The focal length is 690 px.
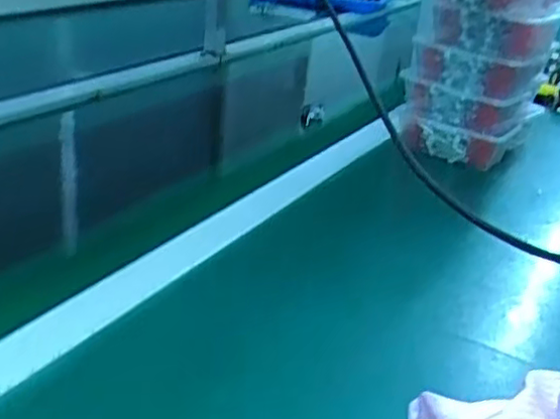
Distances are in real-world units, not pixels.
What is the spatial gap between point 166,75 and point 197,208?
31.3cm

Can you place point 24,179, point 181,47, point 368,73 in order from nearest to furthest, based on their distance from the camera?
point 24,179
point 181,47
point 368,73

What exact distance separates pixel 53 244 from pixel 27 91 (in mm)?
358

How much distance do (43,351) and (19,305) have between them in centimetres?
85.2

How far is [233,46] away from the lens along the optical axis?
1421 millimetres

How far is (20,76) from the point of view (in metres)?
0.984

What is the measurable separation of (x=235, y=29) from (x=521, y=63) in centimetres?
70.9

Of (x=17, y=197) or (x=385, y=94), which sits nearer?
(x=17, y=197)

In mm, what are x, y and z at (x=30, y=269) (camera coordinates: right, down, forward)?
(-457, 110, 1286)

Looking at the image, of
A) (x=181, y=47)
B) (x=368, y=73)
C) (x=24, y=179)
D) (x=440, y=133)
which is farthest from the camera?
(x=368, y=73)

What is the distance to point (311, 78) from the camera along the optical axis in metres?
1.723

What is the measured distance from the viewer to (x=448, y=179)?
0.933 m

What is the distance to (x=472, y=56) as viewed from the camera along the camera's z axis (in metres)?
0.911

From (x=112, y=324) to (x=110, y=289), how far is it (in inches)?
1.69

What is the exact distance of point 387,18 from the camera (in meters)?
2.003

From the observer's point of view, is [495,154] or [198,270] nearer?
[198,270]

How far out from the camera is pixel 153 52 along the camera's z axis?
48.08 inches

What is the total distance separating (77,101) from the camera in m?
1.081

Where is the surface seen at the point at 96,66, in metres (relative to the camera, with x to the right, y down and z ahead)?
(-0.301, -0.234, 1.145)

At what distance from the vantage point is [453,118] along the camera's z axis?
960mm

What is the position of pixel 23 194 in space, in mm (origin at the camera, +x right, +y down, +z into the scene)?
(-416, -24, 1141)

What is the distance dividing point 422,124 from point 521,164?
0.161 meters

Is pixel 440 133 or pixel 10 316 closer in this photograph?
pixel 440 133
